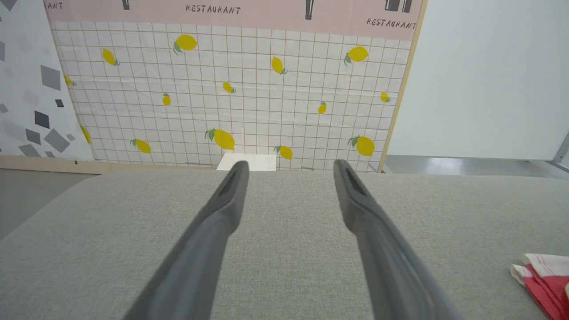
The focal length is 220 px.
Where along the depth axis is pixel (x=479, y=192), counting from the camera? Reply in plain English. Pixel (x=479, y=192) is at a depth of 0.369 m.
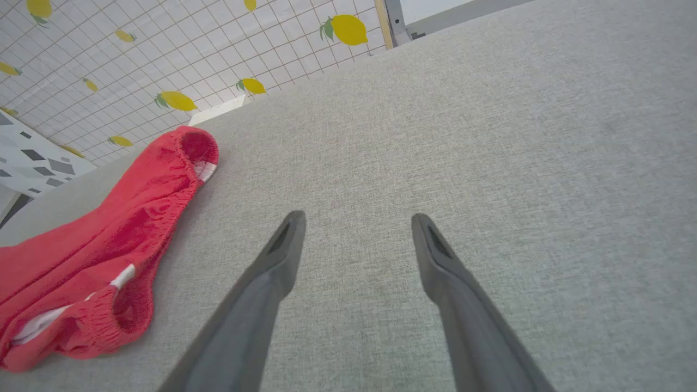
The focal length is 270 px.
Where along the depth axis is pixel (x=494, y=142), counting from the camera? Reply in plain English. Pixel (x=494, y=142) is at a depth of 0.174 m.
